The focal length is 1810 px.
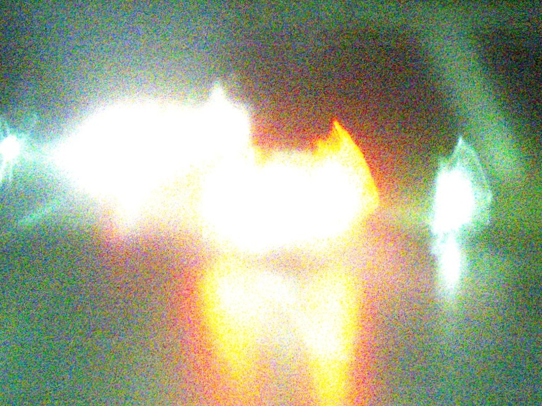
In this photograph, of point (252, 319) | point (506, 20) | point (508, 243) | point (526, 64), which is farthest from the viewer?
point (526, 64)

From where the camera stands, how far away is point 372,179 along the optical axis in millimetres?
21618

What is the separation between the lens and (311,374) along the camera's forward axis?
2154 cm

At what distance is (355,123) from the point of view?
70.8ft

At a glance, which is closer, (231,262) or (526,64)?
(231,262)

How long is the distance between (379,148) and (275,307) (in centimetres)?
227

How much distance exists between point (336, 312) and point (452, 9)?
26.1m

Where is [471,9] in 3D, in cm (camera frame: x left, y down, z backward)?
(-515, -494, -4675)

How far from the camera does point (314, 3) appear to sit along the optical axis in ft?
153

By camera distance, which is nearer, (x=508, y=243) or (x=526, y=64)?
(x=508, y=243)

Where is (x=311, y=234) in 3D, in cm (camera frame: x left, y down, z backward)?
(-49, 37, -2162)

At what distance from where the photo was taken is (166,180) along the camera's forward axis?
62574 millimetres

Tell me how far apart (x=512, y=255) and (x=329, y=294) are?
15250mm

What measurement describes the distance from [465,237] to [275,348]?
15.2 meters

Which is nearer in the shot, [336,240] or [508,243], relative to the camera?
[336,240]

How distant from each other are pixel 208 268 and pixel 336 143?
2123 millimetres

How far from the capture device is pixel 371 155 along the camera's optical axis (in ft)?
70.8

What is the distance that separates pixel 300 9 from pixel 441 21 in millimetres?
3666

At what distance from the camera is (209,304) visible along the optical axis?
2153 centimetres

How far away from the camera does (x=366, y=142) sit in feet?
70.8

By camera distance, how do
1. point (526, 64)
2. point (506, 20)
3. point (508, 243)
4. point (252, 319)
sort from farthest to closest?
point (526, 64), point (506, 20), point (508, 243), point (252, 319)

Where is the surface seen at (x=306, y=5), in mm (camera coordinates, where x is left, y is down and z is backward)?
(-926, -5071, -46554)

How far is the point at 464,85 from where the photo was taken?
46.9 meters
